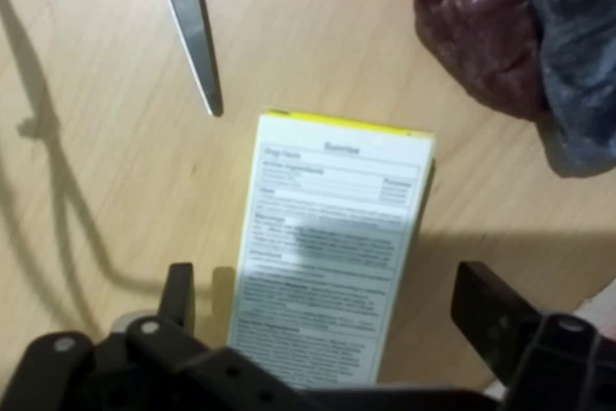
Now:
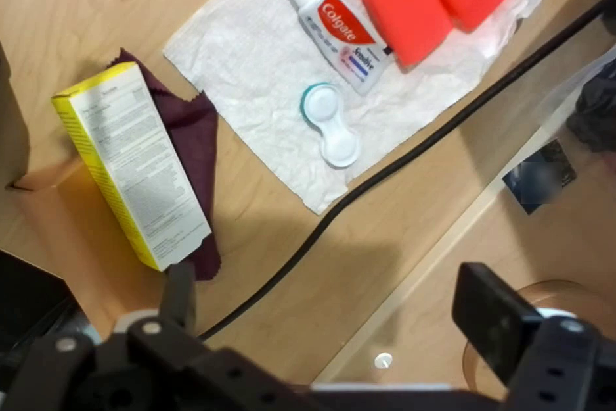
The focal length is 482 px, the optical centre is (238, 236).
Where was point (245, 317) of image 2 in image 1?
out of view
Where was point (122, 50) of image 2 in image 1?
out of view
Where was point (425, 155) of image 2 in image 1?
out of view
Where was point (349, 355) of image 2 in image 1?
out of view
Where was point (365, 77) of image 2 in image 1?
out of view
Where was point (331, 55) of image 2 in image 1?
out of view
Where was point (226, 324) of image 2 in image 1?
out of view
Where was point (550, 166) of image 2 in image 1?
out of view
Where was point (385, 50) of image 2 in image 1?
out of view
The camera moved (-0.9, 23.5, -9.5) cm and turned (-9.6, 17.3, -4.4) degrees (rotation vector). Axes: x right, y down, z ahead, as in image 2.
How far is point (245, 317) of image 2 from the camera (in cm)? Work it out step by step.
In image 1: out of view, so can't triangulate
Depth by eye: about 43.9 cm
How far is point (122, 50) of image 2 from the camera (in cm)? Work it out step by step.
In image 1: out of view, so can't triangulate
Depth by eye: about 32.1 cm
